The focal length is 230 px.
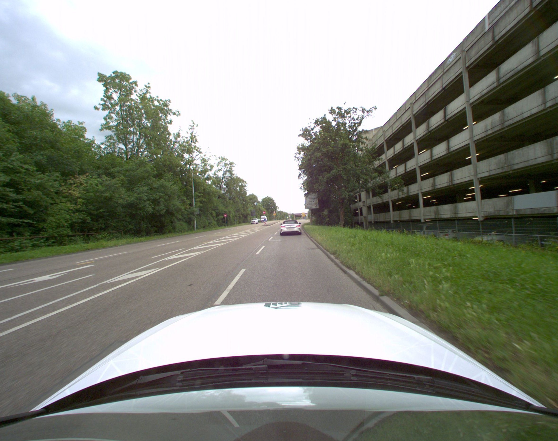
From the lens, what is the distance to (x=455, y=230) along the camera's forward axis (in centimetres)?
2036

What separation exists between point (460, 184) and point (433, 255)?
712 inches

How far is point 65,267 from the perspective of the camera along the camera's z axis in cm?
882

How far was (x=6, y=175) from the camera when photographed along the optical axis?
40.4 ft

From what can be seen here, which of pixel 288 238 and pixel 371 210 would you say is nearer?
pixel 288 238

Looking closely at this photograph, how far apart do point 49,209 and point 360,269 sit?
17902 mm

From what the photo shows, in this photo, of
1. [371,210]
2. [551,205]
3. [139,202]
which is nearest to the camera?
[551,205]

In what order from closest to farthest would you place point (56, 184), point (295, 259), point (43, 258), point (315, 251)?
point (295, 259) < point (315, 251) < point (43, 258) < point (56, 184)

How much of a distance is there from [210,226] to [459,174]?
34559 millimetres

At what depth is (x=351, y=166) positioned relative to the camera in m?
23.0

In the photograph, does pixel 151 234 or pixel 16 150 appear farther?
pixel 151 234

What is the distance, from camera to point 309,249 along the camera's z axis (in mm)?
10835

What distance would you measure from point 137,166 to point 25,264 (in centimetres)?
1320

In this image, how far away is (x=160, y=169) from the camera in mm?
24923

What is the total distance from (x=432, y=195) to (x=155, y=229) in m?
32.1

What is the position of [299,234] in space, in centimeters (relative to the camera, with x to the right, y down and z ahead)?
(176, 118, 1944)

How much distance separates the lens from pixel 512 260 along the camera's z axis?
4.96 m

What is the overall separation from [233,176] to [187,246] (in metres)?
43.3

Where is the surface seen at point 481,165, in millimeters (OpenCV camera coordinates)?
(15053, -4015, 16890)

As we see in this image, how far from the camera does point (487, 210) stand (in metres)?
16.7

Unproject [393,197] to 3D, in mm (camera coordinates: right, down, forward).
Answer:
(15852, -3145, 31689)

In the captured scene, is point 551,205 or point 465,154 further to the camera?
point 465,154

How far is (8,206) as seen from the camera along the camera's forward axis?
38.6 ft
